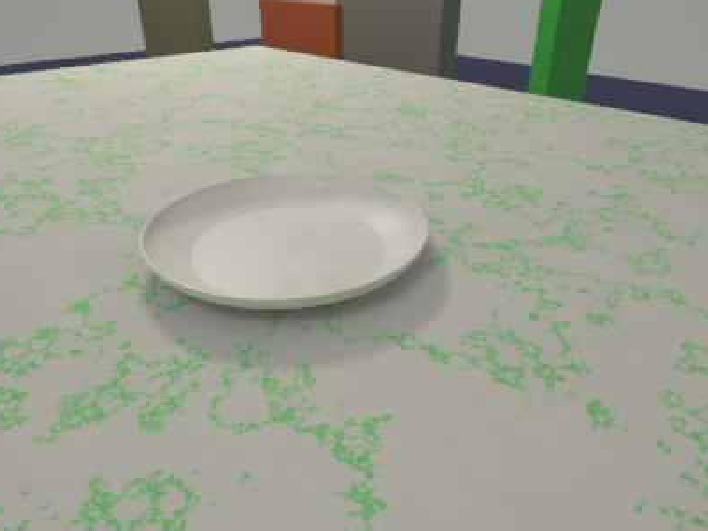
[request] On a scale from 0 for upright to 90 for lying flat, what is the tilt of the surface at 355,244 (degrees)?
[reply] About 90°.
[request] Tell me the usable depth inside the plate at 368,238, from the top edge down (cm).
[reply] About 2cm.
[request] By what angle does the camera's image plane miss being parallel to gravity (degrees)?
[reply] About 30°.
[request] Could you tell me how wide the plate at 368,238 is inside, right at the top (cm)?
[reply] About 19cm.
